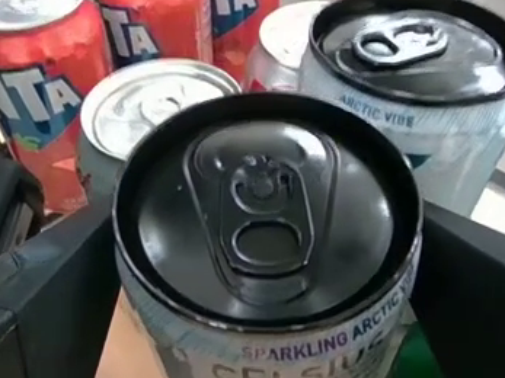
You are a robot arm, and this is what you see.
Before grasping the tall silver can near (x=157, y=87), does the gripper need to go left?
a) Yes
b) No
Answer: a)
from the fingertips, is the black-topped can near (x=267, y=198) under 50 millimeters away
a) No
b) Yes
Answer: b)
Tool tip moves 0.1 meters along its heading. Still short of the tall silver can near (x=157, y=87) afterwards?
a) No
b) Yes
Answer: a)
